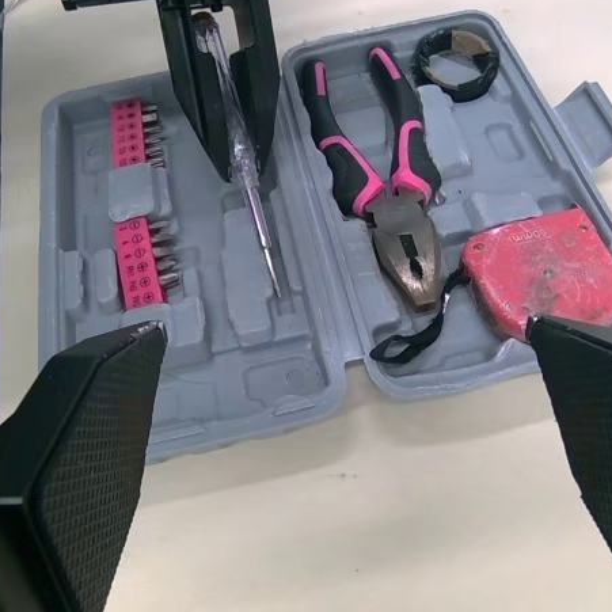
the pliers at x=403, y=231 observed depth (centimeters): 23.2
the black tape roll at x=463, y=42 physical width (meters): 0.044
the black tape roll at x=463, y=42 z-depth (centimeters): 28.8
